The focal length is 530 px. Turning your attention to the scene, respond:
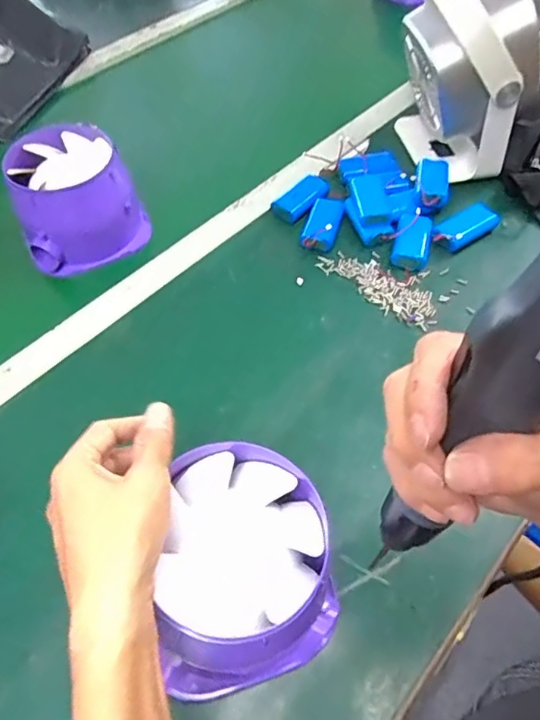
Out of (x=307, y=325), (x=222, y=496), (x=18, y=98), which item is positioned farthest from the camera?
(x=18, y=98)

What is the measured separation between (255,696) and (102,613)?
0.17 meters

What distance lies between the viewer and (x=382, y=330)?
1.694 ft

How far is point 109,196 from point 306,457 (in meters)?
0.33

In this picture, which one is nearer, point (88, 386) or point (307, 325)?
point (88, 386)

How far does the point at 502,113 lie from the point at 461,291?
195 millimetres

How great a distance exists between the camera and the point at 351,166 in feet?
2.05

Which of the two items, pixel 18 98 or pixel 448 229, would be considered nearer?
pixel 448 229

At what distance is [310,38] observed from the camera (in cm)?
103.3

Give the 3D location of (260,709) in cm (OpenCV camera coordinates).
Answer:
(-0.7, 22.9, 35.0)

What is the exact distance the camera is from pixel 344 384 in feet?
1.58

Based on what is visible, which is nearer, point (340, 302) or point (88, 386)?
point (88, 386)

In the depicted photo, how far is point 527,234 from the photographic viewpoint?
584 millimetres

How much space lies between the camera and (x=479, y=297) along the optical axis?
0.54 metres

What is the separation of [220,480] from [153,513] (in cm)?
8.4

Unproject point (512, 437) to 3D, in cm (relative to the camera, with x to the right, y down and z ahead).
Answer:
(8.9, 2.9, 19.6)

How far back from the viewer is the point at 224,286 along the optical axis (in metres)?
0.54

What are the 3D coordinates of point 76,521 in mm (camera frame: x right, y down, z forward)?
(-98, 82, 270)

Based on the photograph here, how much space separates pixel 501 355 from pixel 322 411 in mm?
299

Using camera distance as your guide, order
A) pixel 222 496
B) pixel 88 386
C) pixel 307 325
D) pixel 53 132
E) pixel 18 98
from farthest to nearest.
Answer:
pixel 18 98 → pixel 53 132 → pixel 307 325 → pixel 88 386 → pixel 222 496

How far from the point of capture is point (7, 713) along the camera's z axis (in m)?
0.34

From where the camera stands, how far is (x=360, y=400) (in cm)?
47.6

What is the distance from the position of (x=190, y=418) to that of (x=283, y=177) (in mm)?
344
